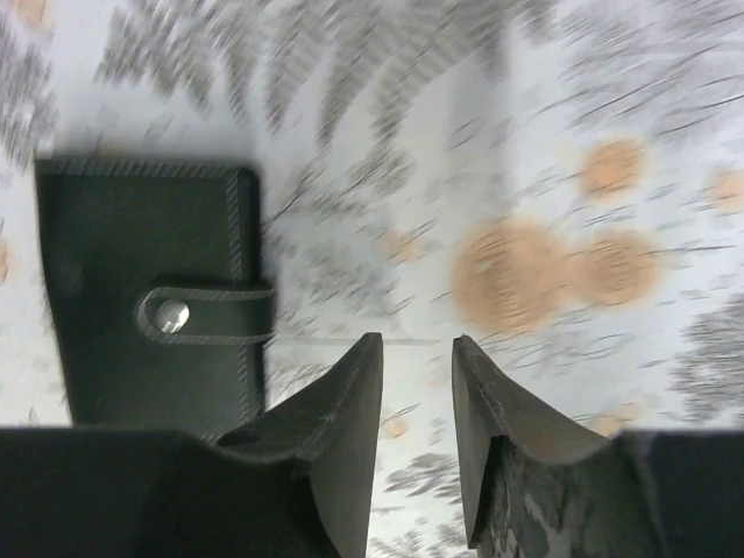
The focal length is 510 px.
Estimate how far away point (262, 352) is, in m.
0.193
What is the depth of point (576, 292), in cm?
19.8
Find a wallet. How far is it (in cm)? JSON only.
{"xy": [148, 224], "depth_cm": 17.1}
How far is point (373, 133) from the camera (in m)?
0.181
